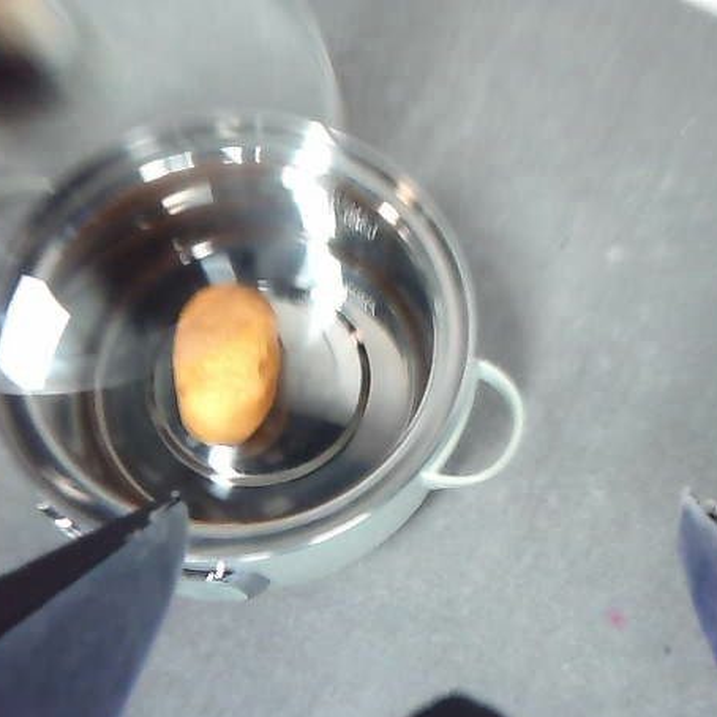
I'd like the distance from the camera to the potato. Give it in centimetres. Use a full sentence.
The potato lies at roughly 37.6 cm from the camera.
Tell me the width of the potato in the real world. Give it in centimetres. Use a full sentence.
The breadth of the potato is about 5.6 cm.
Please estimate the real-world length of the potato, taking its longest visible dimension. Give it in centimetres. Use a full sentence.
The true length of the potato, not its pixel size, is 9.0 cm.
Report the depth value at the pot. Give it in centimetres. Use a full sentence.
Seen from the camera, the pot lies at a depth of 47.4 cm.
